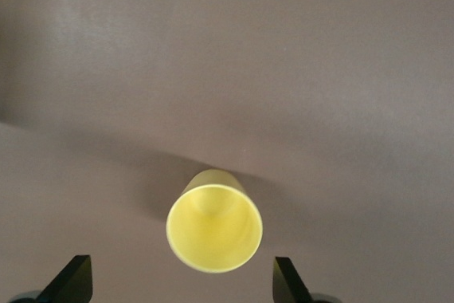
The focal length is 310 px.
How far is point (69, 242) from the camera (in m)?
0.346
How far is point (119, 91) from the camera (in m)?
0.303
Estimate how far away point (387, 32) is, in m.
0.279
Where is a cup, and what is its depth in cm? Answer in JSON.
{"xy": [215, 221], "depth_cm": 32.2}
